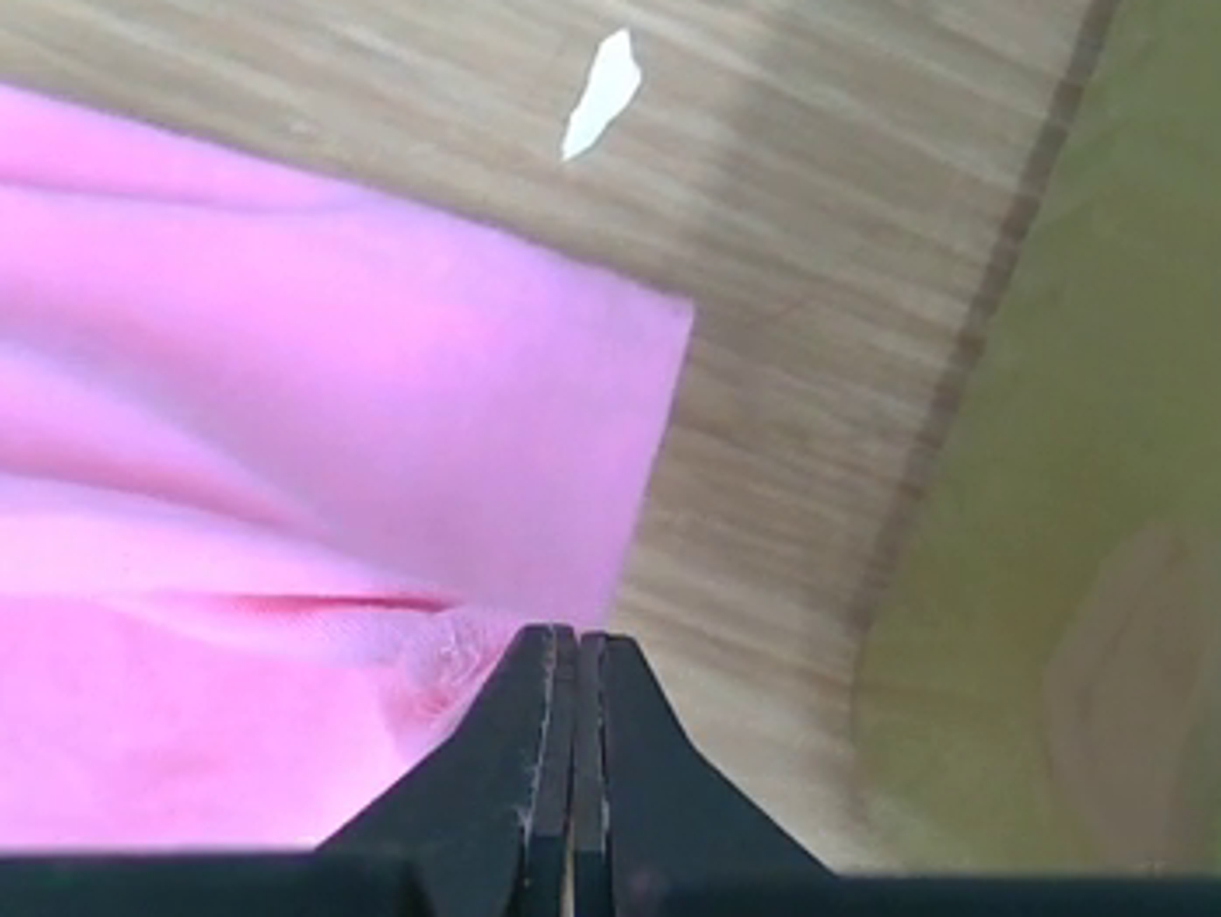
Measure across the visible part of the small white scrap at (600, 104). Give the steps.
Real size ≈ 2.9 cm
Opposite edges: (573, 159), (633, 40)
Size in pixels = √((633 - 573)² + (159 - 40)²) = 133 px
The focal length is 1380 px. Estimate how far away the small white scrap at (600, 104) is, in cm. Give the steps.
Distance from the camera = focal length · real size / size in pixels = 1380 · 2.9 / 133 = 30.1 cm
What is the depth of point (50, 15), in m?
0.27
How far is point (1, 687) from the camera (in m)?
0.26
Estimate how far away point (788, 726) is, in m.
0.29
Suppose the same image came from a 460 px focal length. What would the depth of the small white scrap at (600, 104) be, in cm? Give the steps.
Distance from the camera = focal length · real size / size in pixels = 460 · 2.9 / 133 = 10.0 cm
